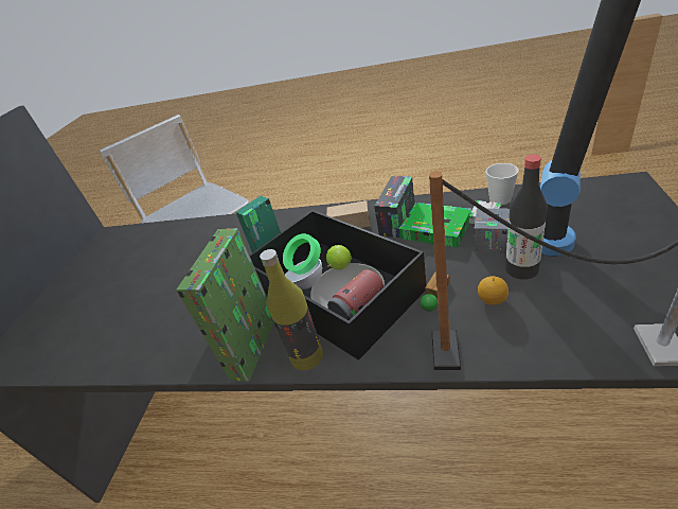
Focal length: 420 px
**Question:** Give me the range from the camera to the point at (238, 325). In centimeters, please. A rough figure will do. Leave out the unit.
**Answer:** 90

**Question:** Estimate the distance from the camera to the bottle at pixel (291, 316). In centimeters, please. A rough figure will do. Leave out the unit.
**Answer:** 83

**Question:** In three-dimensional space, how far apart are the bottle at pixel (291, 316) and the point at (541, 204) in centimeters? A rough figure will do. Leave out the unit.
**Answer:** 57

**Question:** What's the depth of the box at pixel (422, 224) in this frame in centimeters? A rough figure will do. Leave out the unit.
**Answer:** 120

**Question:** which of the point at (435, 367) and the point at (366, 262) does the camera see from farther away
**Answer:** point at (366, 262)

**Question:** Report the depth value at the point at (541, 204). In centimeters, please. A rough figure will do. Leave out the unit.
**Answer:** 90

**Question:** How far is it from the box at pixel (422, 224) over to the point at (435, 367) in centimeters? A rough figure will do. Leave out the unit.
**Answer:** 46

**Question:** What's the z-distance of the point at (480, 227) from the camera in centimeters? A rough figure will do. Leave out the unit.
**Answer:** 107

